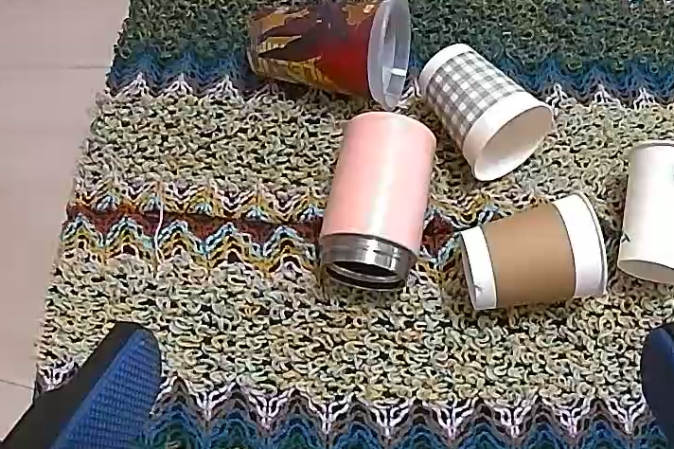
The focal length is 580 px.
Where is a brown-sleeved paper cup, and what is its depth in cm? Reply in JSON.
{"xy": [533, 254], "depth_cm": 34.8}
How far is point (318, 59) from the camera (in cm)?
42.3
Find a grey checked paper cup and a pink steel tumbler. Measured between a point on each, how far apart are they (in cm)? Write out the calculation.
Grey checked paper cup: pixel (484, 109), depth ≈ 39.2 cm
Pink steel tumbler: pixel (377, 202), depth ≈ 36.2 cm
Gap across the image ≈ 9.4 cm
Depth gap = 39.2 − 36.2 = 3.0 cm
Distance = √(gap across the image² + depth gap²) = √(9.4² + 3.0²) = 9.9 cm
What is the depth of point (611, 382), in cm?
36.3
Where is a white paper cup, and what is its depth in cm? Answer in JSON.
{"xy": [665, 211], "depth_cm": 36.6}
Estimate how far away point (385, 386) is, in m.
0.362
